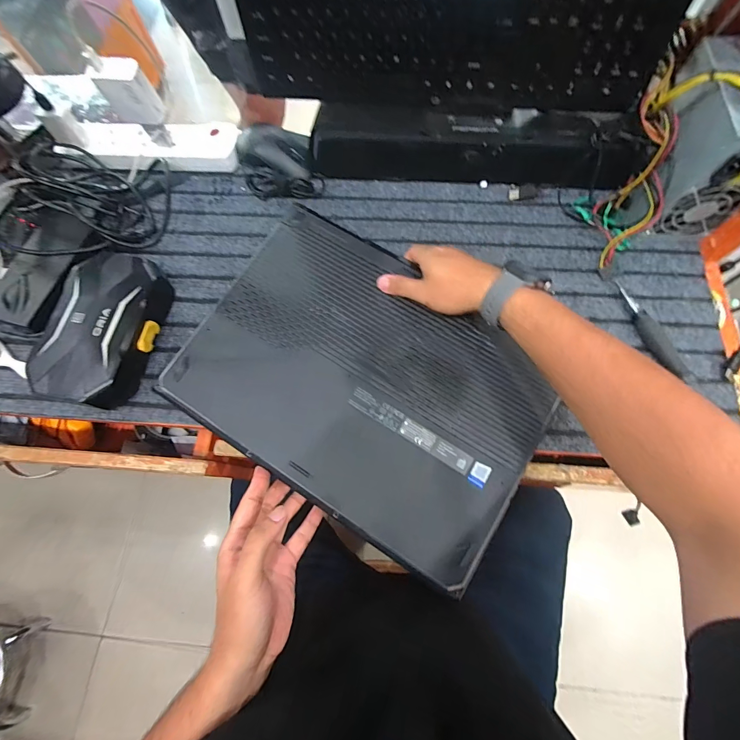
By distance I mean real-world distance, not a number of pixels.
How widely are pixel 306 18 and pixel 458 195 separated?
0.27 meters

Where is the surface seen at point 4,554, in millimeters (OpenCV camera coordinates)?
(-1165, 590, 1142)

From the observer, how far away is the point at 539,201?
19.73 inches

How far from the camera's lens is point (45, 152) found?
0.52 metres

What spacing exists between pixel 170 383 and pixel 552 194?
554 millimetres

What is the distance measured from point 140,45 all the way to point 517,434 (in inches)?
83.97

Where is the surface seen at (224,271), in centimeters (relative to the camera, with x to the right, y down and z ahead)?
(-19.6, -13.3, 48.4)

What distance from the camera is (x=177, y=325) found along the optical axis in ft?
1.53

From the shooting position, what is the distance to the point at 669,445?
23.3 centimetres

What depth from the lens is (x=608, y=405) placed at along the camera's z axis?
0.856ft

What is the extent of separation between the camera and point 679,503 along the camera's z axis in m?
0.24

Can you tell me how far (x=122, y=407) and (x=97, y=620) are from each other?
1027 millimetres

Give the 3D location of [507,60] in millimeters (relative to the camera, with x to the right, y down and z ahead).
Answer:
(148, -334, 386)

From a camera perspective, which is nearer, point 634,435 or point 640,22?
point 634,435

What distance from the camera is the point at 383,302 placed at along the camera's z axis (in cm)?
41.8

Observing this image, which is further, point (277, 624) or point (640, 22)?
point (640, 22)

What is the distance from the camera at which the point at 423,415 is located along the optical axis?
384mm

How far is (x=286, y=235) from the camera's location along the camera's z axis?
1.469 ft

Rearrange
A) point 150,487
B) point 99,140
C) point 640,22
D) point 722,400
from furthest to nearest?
point 150,487
point 99,140
point 722,400
point 640,22

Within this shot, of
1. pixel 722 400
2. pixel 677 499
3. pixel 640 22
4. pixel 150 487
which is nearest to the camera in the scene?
pixel 677 499

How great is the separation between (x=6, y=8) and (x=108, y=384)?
150.0 cm

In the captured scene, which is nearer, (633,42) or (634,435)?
(634,435)

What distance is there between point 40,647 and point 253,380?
4.127ft
